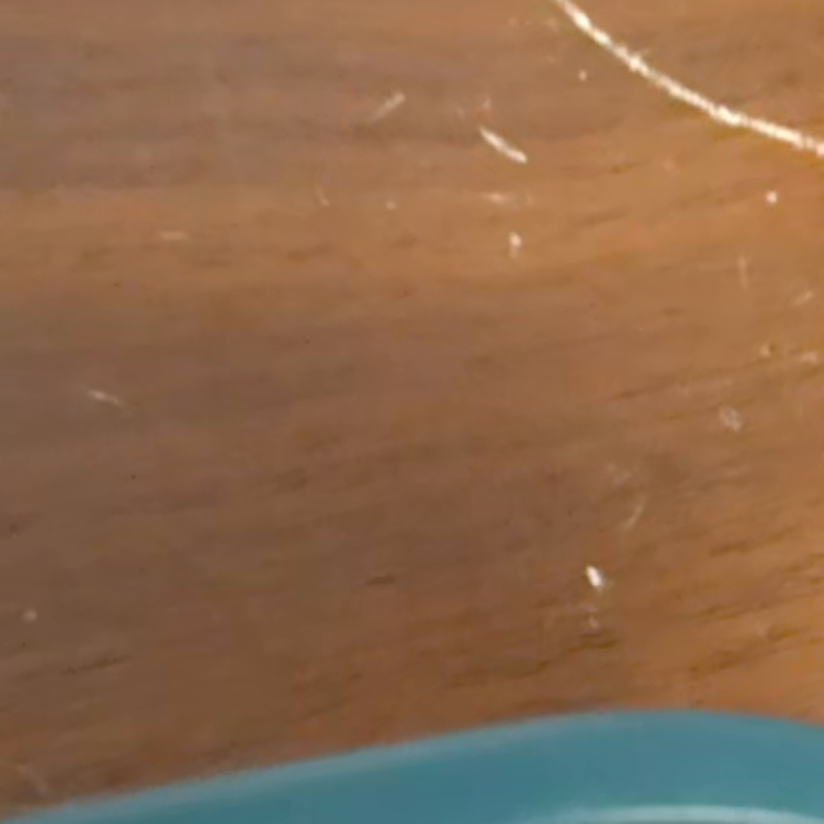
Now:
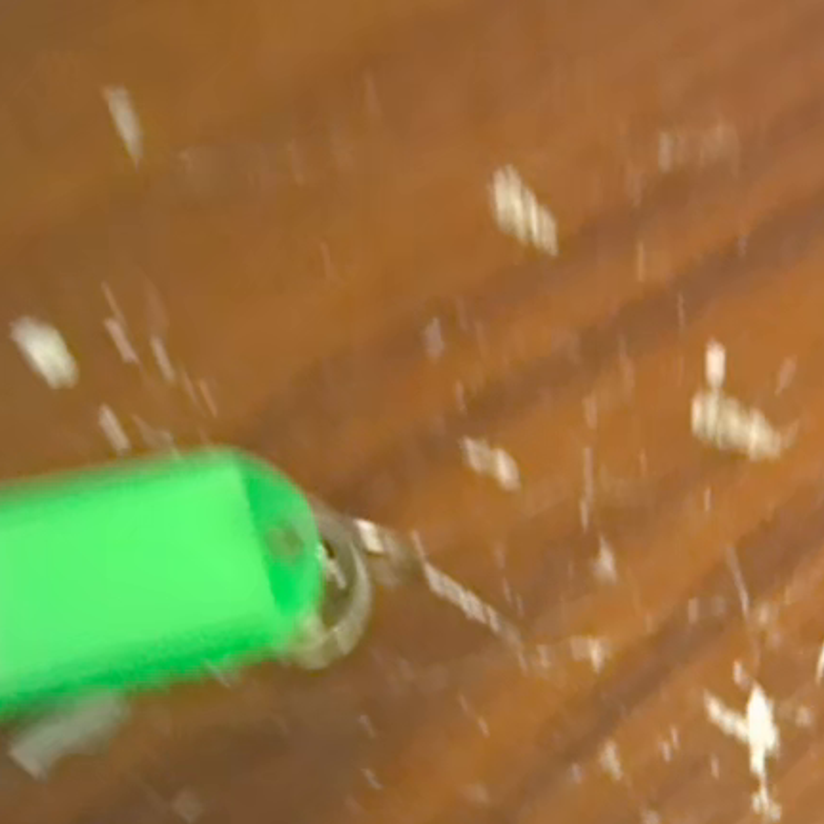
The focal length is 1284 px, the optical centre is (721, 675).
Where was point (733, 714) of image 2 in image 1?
out of view
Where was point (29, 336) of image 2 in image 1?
out of view
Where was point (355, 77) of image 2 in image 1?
out of view
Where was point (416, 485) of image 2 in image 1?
out of view
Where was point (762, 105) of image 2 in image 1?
out of view
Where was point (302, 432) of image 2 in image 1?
out of view
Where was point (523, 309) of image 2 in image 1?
out of view
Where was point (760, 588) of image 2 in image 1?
out of view
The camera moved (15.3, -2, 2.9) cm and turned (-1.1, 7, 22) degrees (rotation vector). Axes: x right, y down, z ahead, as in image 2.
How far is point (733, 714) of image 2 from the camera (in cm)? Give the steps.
Same point in image 1: out of view, so can't triangulate
Depth by eye ≈ 15.8 cm
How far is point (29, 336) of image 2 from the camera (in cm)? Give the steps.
Same point in image 1: out of view, so can't triangulate
Depth by eye ≈ 14.0 cm
